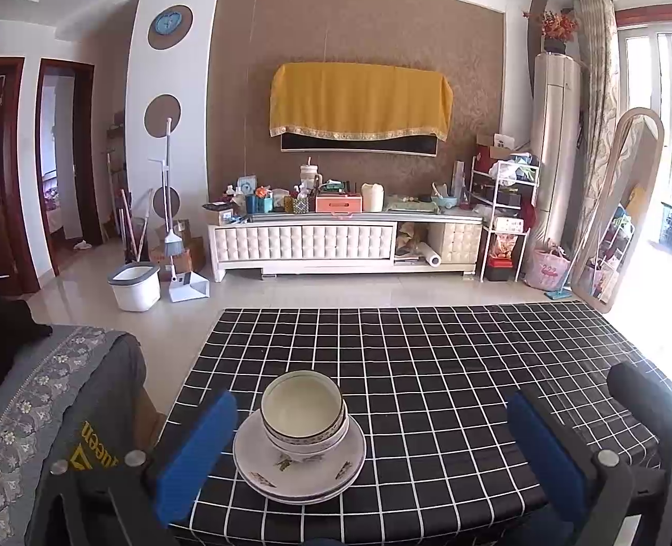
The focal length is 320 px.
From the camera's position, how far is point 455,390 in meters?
0.537

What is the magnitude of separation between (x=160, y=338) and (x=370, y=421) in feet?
4.357

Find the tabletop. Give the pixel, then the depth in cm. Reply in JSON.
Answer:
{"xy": [443, 363], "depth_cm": 61.6}

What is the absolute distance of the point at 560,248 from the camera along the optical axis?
1.836m

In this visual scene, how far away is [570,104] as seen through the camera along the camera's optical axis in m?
1.516

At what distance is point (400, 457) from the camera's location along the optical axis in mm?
411

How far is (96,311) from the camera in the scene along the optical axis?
1620 mm

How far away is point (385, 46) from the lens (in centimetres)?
175.5

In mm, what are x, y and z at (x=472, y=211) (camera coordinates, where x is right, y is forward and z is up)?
(929, 2034, 439)

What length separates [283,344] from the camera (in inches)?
26.79

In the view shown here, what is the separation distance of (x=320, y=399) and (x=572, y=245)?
236.1 centimetres

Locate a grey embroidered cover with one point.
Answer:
(53, 389)

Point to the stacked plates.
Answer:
(300, 462)

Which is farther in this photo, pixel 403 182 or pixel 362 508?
pixel 403 182

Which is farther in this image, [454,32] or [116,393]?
[454,32]

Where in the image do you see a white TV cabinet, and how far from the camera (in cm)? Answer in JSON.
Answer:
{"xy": [308, 243], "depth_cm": 192.6}

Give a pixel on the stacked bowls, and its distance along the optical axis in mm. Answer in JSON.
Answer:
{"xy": [305, 417], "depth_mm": 355}

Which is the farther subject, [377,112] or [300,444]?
[377,112]

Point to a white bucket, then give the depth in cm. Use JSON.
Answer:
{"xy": [134, 287], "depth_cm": 153.2}

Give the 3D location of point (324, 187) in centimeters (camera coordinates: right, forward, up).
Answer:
(-7.2, 186.1, 51.1)

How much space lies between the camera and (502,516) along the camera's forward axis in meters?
0.291

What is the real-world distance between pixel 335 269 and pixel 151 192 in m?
1.511

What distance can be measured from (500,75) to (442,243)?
140.6 cm
